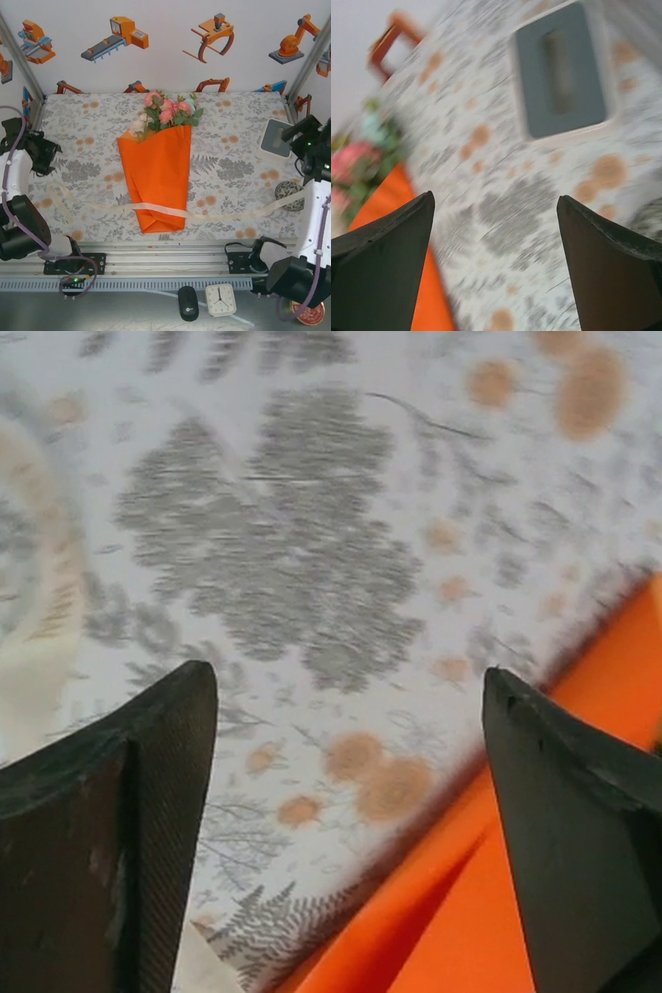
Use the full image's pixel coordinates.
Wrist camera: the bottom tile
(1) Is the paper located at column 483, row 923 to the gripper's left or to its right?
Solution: Right.
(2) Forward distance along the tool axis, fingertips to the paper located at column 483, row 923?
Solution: Approximately 22 mm.
